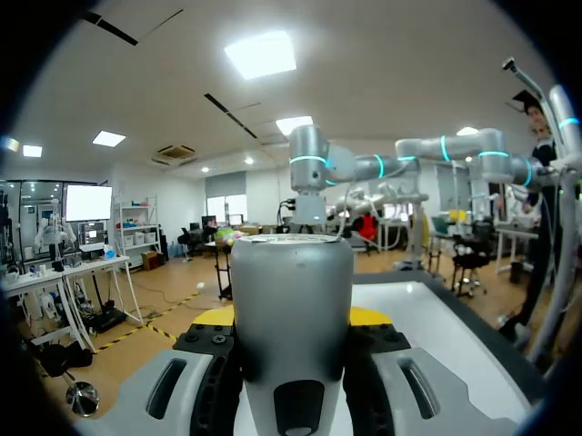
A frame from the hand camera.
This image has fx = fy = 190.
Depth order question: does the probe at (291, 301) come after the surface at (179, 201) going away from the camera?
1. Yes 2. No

2

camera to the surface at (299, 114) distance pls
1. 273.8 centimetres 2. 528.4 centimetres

1

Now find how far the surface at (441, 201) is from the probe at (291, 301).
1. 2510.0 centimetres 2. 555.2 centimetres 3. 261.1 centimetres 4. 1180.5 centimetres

2

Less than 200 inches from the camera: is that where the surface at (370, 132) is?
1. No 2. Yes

2

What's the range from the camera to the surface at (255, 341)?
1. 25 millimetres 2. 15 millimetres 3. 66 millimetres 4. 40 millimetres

3

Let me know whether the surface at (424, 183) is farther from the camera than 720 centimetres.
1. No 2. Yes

1

